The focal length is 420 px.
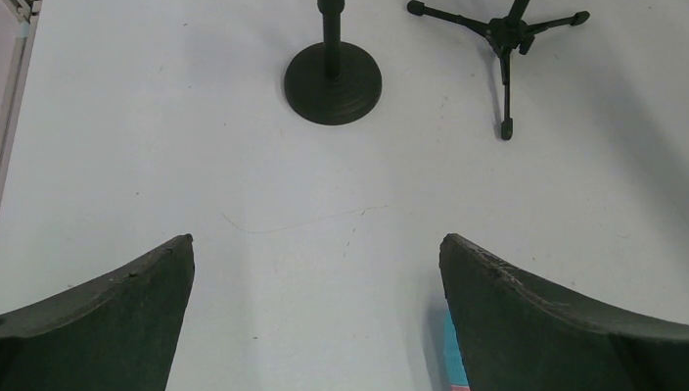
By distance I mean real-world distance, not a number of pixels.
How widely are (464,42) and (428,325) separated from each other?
0.334m

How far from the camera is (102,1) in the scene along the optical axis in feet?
1.750

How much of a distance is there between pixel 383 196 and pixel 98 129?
1.052 feet

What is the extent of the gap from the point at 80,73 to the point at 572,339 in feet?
1.859

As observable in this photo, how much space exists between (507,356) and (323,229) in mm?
312

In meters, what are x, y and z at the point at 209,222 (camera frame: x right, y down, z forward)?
(-0.132, 0.027, 0.406)

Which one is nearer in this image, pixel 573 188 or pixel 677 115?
pixel 573 188

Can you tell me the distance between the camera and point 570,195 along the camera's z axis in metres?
0.426

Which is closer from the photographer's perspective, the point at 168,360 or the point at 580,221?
the point at 168,360

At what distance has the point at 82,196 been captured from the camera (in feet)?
1.362

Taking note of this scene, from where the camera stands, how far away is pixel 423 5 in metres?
0.524

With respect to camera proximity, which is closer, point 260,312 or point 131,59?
point 260,312

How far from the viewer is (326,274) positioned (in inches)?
15.24

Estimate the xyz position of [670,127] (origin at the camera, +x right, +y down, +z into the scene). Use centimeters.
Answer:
(34.5, -7.2, 46.1)

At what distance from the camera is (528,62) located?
1.632ft

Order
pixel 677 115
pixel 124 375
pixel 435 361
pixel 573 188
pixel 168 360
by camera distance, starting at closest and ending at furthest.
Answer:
pixel 124 375 → pixel 168 360 → pixel 435 361 → pixel 573 188 → pixel 677 115

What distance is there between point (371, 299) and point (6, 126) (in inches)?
18.30

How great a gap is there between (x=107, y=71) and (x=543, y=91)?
0.507 m

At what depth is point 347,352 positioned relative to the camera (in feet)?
1.179

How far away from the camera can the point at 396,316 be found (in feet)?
1.225

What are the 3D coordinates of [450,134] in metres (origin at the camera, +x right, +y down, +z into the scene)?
(0.112, -0.064, 0.453)

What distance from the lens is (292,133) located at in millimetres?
451

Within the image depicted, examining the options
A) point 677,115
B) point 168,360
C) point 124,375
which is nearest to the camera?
point 124,375
